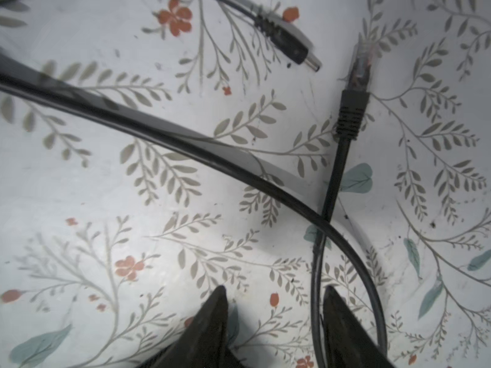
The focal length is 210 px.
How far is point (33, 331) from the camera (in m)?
0.104
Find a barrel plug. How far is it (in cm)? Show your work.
Position in the image: (298, 54)
Edge pixels: (256, 16), (318, 69)
Size in pixels = √((318 − 256)² + (69 − 16)²) = 82 px
Actual size ≈ 3.7 cm
Depth = focal length × actual size / size in pixels = 210 × 3.7 / 82 = 9.5 cm
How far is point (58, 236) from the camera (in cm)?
9.6
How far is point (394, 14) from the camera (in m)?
0.108
